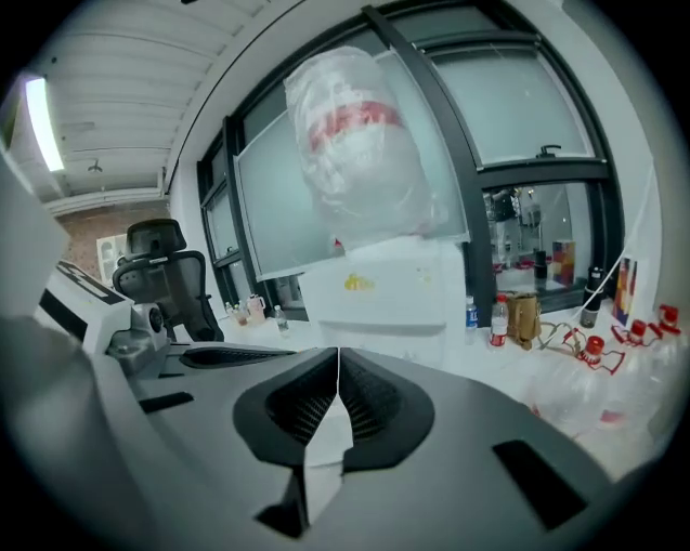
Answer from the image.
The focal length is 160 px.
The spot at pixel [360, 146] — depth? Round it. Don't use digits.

nine inches

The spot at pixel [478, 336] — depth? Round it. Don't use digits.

twenty-three inches

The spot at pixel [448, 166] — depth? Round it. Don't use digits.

twenty-three inches

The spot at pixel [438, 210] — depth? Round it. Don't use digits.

eleven inches

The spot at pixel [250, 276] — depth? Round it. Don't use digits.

fifty-five inches

